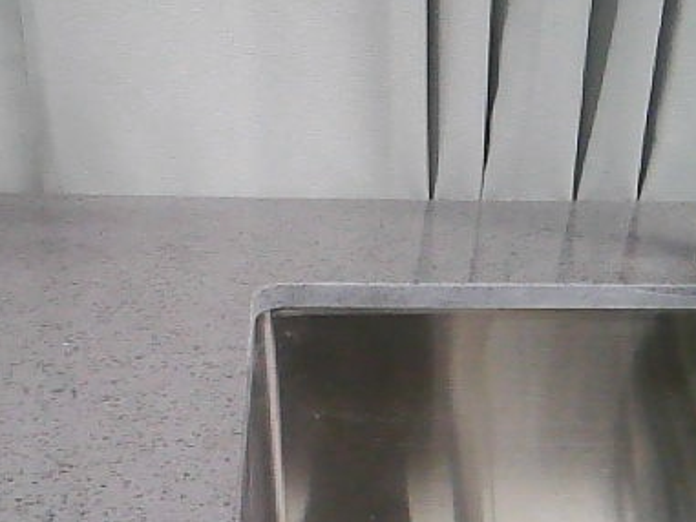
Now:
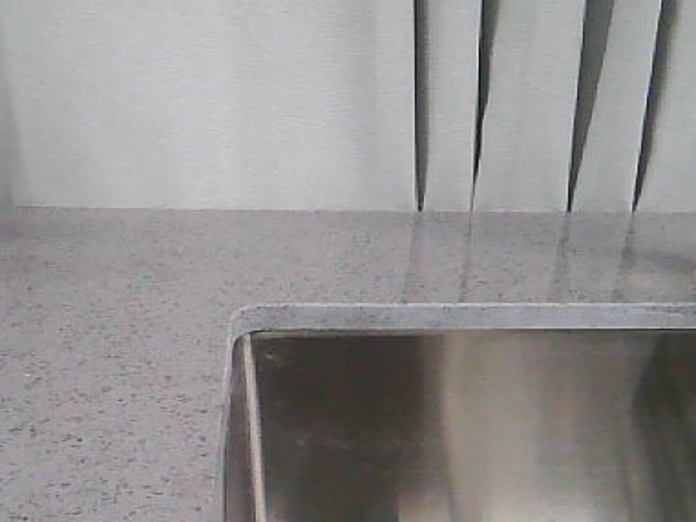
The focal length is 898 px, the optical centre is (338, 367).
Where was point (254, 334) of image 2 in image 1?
[275, 312]
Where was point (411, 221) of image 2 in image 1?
[424, 208]
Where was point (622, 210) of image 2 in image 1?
[625, 199]
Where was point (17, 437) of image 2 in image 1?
[59, 397]
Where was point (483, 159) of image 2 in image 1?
[492, 151]
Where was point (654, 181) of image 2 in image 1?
[658, 172]
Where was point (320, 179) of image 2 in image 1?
[336, 169]
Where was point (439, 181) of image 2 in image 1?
[450, 171]
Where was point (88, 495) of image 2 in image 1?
[127, 447]
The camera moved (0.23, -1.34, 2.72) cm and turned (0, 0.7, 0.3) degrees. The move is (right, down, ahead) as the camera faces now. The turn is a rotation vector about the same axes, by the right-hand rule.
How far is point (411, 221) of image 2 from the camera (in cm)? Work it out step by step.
Same point in image 1: (424, 208)
Lens distortion: small
With the camera's turn undone = (424, 208) rotated by (0, -0.7, -0.3) degrees = (412, 208)
Shift in y = 208 - 221 = -13 px
Pixels from centre = 208 - 367 = -159 px
Depth = (focal length × move down - pixels from centre × move ahead) / shift = (898 × (-1.34) - (-159) × 2.72) / (-13) = (-1203.32 - (-432.48)) / (-13) = -770.84 / (-13) = 59.3 cm
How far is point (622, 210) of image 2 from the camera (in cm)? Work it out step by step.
Same point in image 1: (625, 199)
Lens distortion: small
With the camera's turn undone = (625, 199) rotated by (0, -0.7, -0.3) degrees = (612, 198)
Shift in y = 198 - 210 = -12 px
Pixels from centre = 198 - 367 = -169 px
Depth = (focal length × move down - pixels from centre × move ahead) / shift = (898 × (-1.34) - (-169) × 2.72) / (-12) = (-1203.32 - (-459.68)) / (-12) = -743.64 / (-12) = 62.0 cm
